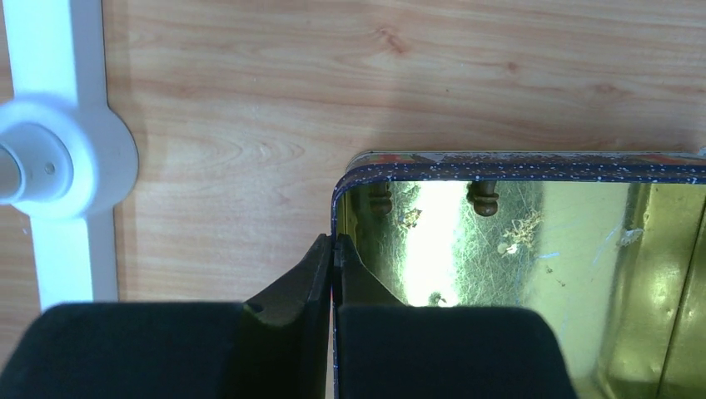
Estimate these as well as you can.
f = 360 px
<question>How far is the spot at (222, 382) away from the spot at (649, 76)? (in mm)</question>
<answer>Around 211 mm, point to point.</answer>
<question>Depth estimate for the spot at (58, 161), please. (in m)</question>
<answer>That's 0.152 m.</answer>
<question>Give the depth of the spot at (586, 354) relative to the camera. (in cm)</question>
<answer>Roughly 19.5 cm from the viewpoint.</answer>
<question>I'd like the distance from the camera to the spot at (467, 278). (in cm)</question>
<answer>The camera is 18.7 cm from the spot at (467, 278).</answer>
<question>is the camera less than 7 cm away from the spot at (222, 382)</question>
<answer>yes</answer>
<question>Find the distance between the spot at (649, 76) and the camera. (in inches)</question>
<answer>I'd estimate 6.4 in.</answer>
